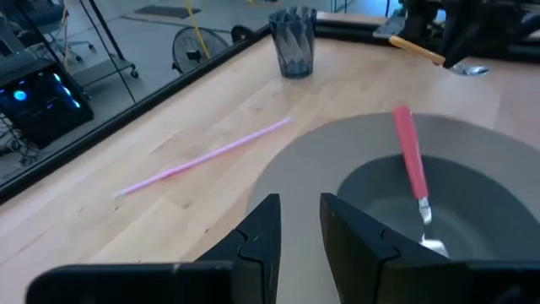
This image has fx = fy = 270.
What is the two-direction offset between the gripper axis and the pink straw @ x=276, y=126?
0.005 meters left / 0.051 meters down
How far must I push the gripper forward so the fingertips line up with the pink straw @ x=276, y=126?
0.333 meters
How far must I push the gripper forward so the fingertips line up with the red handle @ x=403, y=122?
0.173 meters
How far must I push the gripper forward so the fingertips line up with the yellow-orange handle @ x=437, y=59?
0.274 meters
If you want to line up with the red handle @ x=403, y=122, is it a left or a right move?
right
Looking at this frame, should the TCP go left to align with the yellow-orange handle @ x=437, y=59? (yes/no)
no
